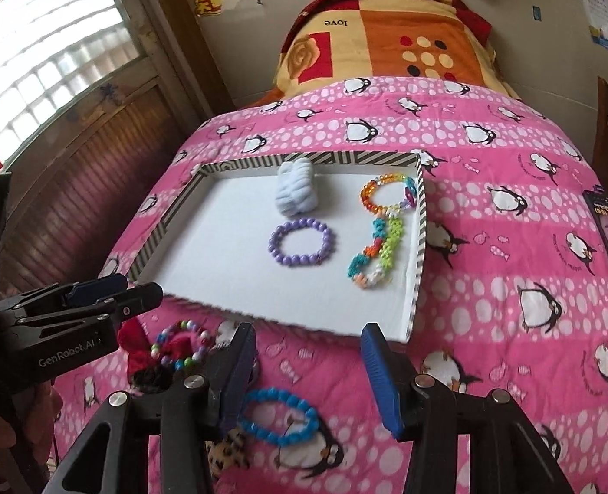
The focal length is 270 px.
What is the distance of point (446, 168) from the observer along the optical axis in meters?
0.308

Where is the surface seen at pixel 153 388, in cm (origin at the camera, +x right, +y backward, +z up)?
(-14.0, -19.3, -12.9)

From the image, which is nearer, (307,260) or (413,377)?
(413,377)

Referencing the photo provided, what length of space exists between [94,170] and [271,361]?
57.2 centimetres

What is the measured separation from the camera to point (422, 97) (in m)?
0.391

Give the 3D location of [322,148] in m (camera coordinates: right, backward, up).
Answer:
(0.029, -0.398, 0.155)

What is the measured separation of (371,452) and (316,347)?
10.0 cm

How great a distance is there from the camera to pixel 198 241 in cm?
33.7

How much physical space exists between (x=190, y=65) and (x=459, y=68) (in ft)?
2.414

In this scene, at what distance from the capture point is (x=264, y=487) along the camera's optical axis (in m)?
0.142

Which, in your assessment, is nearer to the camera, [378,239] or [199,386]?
[199,386]

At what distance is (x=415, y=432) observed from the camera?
0.058m

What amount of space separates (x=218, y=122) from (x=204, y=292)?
0.460m

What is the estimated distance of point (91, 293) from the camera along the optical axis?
0.533 ft

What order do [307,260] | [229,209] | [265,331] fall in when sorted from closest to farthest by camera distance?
1. [265,331]
2. [307,260]
3. [229,209]

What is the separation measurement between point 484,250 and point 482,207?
0.206ft

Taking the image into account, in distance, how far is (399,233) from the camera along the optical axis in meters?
0.257

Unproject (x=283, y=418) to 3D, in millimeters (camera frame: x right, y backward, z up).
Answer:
(-16, -180, -135)

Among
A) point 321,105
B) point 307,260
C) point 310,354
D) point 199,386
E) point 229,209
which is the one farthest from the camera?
point 321,105

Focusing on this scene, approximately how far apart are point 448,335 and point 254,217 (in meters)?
0.258

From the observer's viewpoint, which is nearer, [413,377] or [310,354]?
[413,377]

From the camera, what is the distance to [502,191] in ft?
0.861

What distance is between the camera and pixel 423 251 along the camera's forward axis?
20.0 centimetres
